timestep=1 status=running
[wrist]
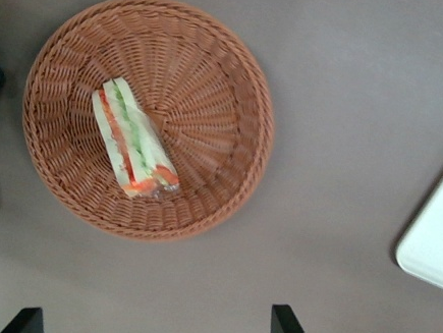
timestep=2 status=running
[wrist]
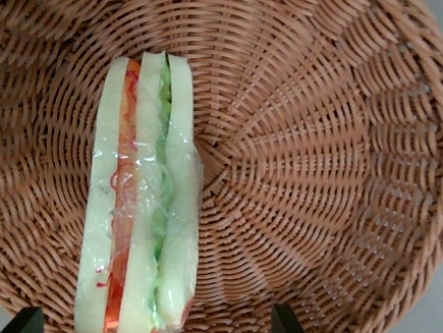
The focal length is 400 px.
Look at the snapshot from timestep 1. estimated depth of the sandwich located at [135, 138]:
42.2cm
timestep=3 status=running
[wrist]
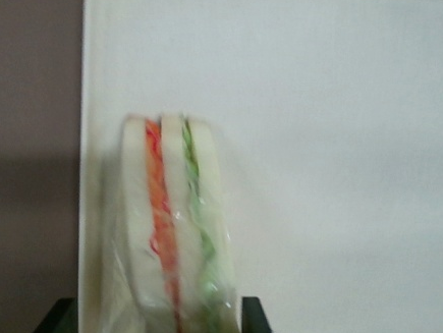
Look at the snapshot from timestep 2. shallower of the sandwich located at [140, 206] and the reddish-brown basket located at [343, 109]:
the sandwich
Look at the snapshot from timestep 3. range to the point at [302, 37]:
23.9cm
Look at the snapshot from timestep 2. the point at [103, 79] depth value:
24.4cm
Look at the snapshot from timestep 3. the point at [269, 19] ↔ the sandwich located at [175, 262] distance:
15.4cm
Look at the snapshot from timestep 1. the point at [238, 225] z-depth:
56.4cm
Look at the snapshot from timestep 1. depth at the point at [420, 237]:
57.1cm
